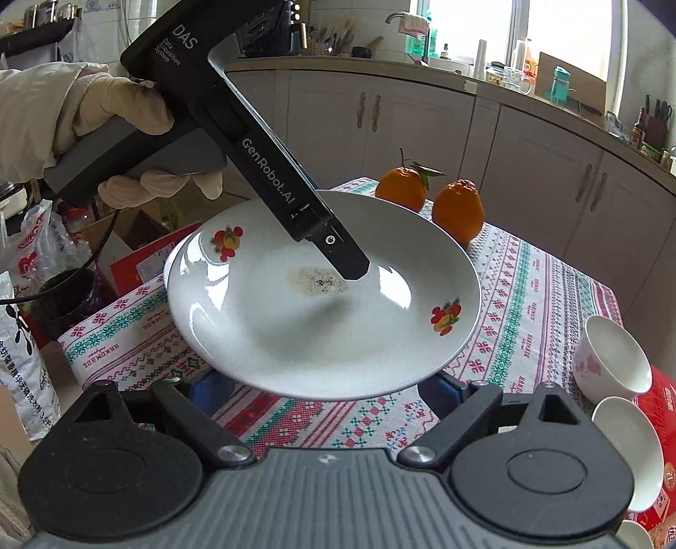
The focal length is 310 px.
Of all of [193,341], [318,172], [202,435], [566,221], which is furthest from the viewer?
[318,172]

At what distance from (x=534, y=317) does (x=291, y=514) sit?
1.265 feet

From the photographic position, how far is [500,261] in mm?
419

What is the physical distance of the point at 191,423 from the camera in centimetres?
6.6

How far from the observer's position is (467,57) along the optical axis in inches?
42.33

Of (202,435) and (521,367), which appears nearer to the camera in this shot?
(202,435)

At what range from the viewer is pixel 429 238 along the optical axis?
19.0 centimetres

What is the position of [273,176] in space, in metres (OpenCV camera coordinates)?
(-0.023, -0.047, 0.125)

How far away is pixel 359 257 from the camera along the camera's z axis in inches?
6.41

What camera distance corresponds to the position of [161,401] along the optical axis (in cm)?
7.4

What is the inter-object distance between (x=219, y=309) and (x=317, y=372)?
6.2cm

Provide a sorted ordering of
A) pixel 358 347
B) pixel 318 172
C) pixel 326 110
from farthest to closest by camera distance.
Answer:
pixel 318 172 > pixel 326 110 > pixel 358 347

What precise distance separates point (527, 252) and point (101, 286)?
1.042 m

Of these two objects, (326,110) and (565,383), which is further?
(326,110)

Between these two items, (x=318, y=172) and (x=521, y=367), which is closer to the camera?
(x=521, y=367)

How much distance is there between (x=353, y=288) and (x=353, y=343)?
0.039 m

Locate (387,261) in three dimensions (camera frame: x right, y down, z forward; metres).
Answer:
(0.039, -0.018, 0.201)

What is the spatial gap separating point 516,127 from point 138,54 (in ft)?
3.464

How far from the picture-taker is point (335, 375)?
0.138 m

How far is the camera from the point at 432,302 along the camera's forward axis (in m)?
0.170

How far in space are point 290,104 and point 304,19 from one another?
0.736 m

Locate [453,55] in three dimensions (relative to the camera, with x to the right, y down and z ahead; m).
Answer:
(0.613, -1.140, 1.120)

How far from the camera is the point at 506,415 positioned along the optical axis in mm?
77
